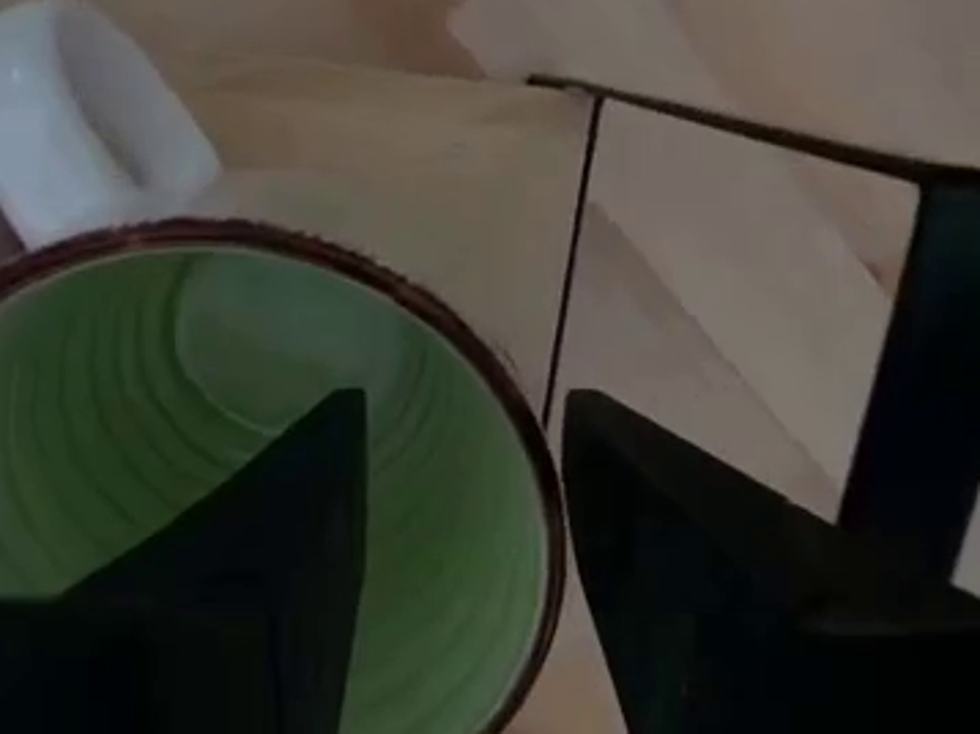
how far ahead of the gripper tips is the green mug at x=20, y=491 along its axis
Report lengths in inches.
0.3 inches.
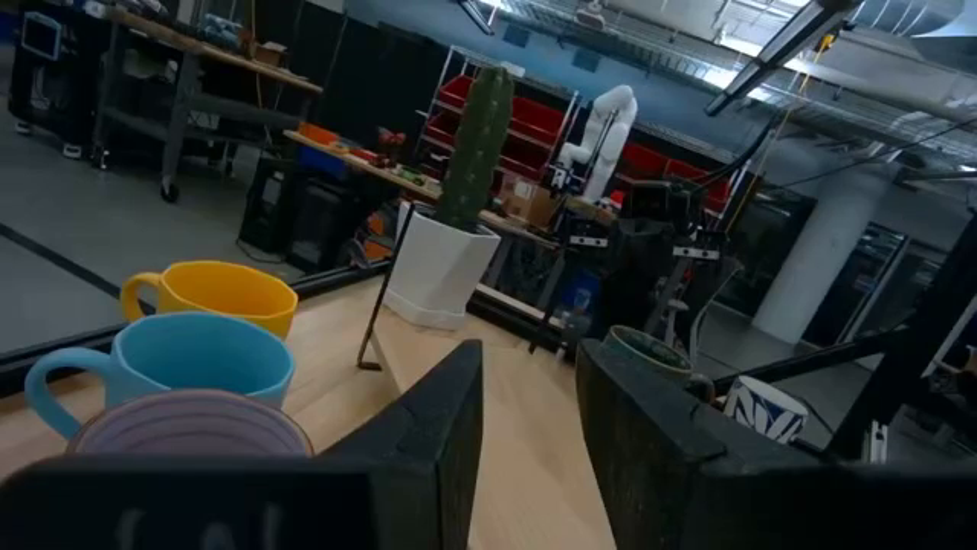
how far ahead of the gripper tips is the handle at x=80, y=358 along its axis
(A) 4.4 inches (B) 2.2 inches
(A)
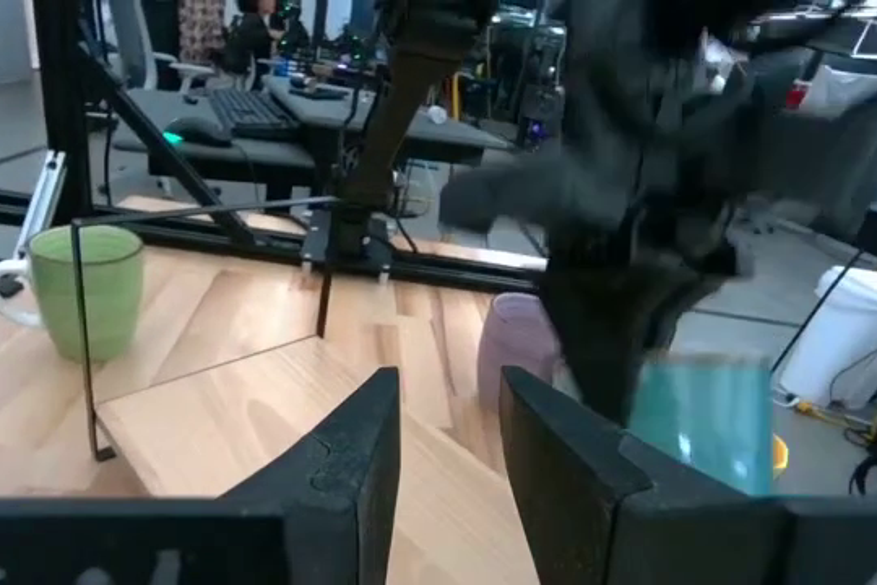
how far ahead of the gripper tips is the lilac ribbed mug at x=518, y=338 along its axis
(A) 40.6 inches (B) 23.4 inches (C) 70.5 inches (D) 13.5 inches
(D)
